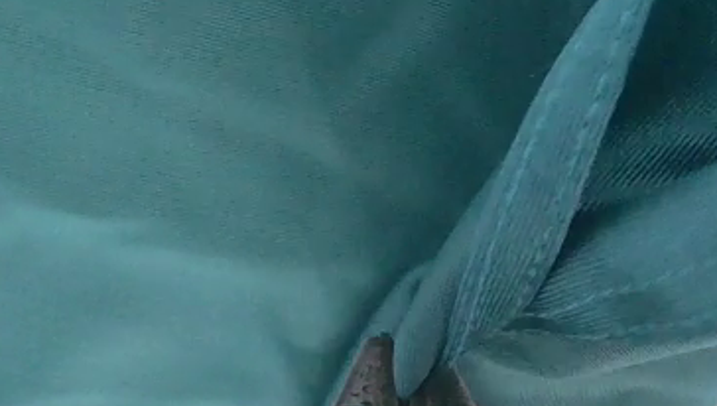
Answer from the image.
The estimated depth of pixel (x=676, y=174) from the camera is 15 cm.
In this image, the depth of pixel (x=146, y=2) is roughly 14 cm.
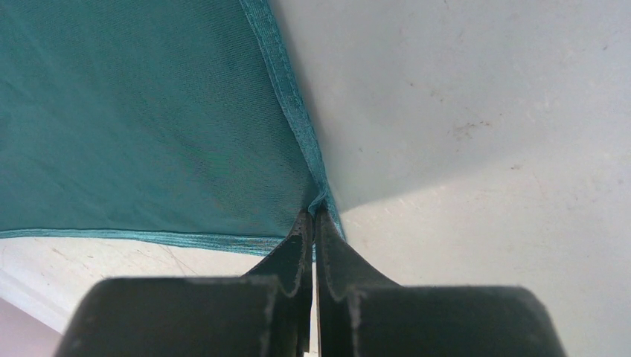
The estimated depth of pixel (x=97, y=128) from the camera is 17 cm.
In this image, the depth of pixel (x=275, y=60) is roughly 11 cm.
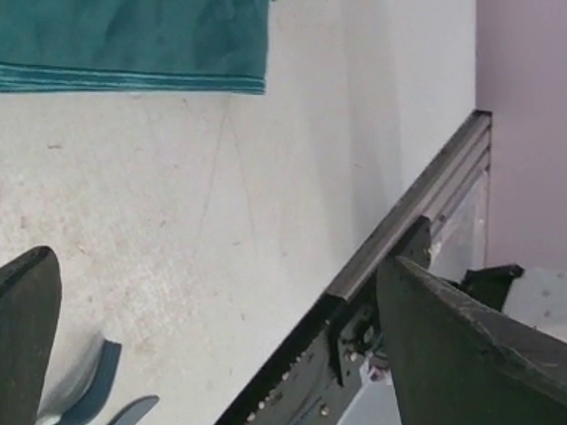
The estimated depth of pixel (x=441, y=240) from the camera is 76 cm.
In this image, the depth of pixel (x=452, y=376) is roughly 10 cm.
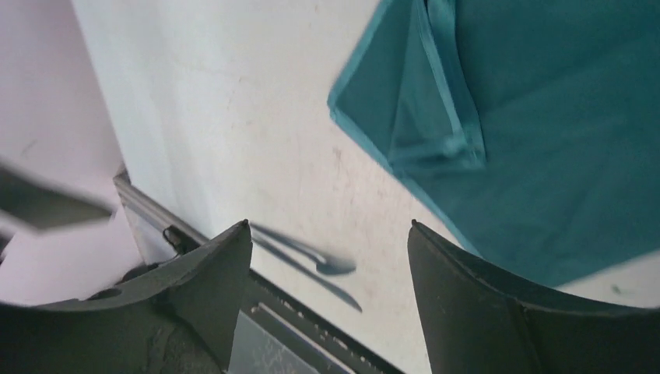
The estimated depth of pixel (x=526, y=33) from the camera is 19 cm.
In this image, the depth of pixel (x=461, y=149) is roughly 25 cm.
